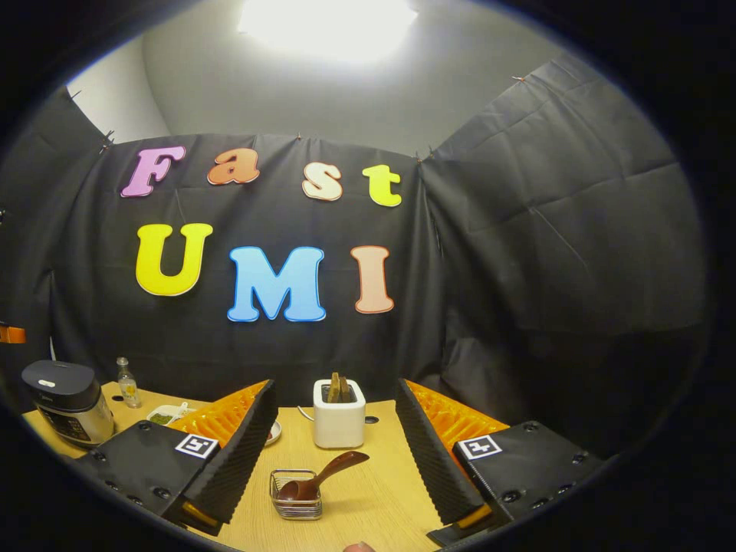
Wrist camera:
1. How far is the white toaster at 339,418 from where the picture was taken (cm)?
The depth is 44.9 centimeters.
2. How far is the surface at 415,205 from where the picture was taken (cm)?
The depth is 118.2 centimeters.
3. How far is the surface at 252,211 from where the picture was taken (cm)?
The depth is 87.7 centimeters.
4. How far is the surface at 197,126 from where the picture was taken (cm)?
The depth is 183.2 centimeters.
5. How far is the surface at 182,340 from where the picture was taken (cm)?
The depth is 66.9 centimeters.
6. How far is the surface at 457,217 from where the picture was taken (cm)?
The depth is 97.4 centimeters.
